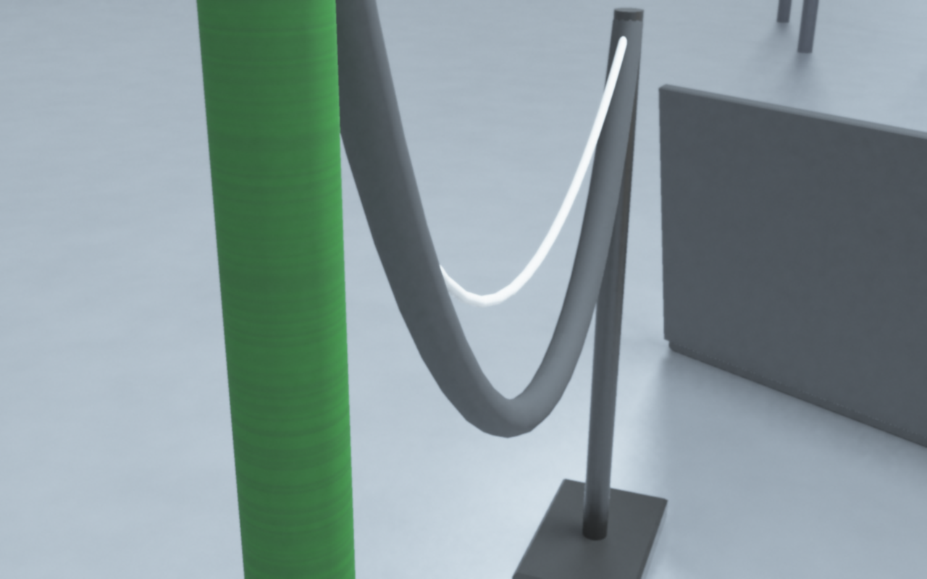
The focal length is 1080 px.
The depth of the point at (x=24, y=17) is 231.1cm.
The depth of the point at (x=250, y=496) is 21.2cm.
The depth of the point at (x=69, y=140) is 136.6cm.
